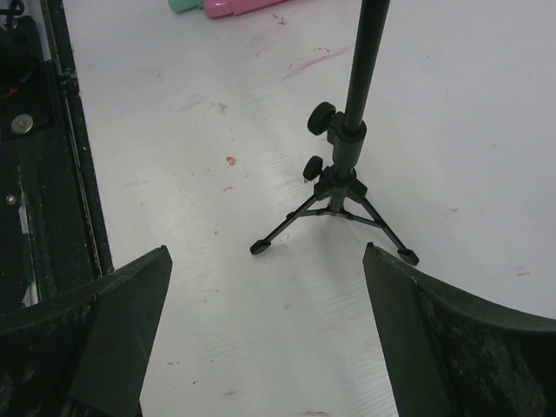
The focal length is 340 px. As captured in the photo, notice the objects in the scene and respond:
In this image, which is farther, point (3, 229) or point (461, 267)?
point (3, 229)

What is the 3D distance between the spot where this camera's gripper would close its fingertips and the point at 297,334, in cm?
20.3

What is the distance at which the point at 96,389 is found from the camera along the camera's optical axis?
0.089 m

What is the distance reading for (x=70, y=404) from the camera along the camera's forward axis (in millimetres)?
79

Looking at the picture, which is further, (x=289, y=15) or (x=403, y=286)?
(x=289, y=15)

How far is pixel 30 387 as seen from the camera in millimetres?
66

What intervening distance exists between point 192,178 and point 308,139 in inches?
5.52

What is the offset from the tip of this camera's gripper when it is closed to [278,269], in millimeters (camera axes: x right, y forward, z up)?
(4, 198, -41)

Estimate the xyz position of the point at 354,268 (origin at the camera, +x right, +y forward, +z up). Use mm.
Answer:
(73, 340, -58)

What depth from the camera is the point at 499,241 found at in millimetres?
336

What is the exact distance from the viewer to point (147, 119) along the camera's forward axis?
0.420m

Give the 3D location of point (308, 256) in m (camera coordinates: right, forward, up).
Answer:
(0.029, 0.348, -0.047)

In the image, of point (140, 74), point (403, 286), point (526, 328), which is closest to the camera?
point (526, 328)

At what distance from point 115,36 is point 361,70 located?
1.477 ft

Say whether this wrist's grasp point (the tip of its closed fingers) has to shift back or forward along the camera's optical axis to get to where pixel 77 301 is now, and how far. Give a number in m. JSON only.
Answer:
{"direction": "back", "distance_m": 0.061}

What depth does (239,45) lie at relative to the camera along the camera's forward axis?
44.4cm

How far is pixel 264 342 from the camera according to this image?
1.069ft

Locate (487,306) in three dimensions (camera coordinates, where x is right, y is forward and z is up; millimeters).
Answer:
(51, 82, -23)

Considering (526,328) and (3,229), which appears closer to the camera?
(526,328)

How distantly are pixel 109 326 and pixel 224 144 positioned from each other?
322mm

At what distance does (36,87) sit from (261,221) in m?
0.359

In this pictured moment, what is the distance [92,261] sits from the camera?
1.214 ft

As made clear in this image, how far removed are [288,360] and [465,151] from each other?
11.28 inches

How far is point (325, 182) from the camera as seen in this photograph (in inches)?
10.71

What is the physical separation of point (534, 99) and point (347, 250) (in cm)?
27.8

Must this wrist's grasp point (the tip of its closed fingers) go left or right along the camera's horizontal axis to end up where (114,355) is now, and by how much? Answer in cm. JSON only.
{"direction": "left", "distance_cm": 4.3}

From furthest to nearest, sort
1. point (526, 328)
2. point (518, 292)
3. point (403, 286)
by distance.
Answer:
point (518, 292), point (403, 286), point (526, 328)
